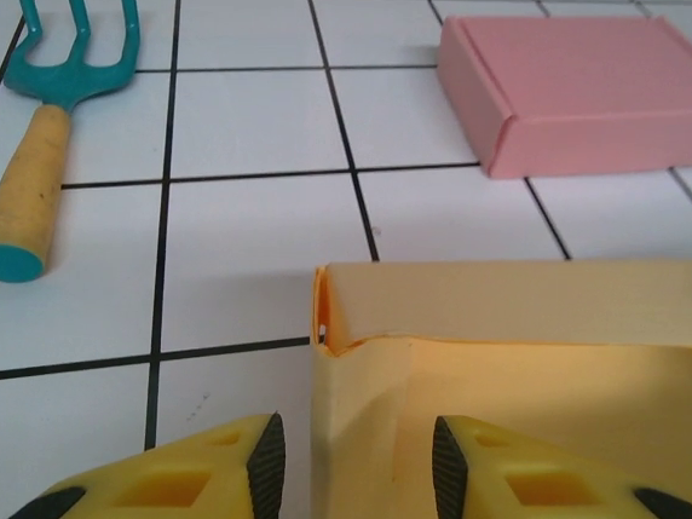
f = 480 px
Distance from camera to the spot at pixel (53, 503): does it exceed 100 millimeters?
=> Nope
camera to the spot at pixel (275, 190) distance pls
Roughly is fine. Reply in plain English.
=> The range from the camera to the spot at pixel (275, 190) is 253 millimeters.
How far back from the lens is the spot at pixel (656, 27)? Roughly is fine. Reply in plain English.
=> The z-distance from the camera to the spot at pixel (656, 27) is 311 millimeters.
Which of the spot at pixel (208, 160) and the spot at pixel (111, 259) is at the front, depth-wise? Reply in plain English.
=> The nearer to the camera, of the spot at pixel (208, 160) and the spot at pixel (111, 259), is the spot at pixel (111, 259).
